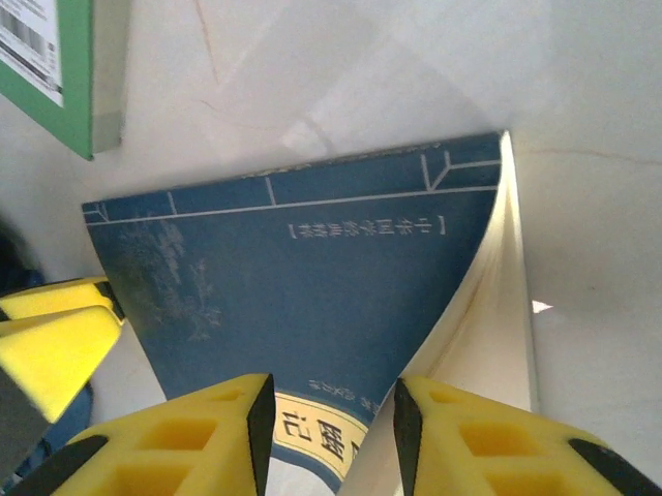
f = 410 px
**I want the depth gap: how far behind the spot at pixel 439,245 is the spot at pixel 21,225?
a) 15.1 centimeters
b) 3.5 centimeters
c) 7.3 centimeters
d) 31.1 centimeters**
a)

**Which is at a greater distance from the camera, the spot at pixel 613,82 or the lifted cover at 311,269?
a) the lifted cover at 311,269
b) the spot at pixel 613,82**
a)

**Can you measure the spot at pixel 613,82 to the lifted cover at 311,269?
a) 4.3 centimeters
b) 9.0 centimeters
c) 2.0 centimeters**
b)

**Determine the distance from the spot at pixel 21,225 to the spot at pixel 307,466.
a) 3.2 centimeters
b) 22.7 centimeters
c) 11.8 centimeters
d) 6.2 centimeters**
b)

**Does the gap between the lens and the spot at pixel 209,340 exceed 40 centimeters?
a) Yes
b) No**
b)

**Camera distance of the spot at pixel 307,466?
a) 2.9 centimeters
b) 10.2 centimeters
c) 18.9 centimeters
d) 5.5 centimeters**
c)

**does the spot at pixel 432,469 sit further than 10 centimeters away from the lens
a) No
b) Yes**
a)

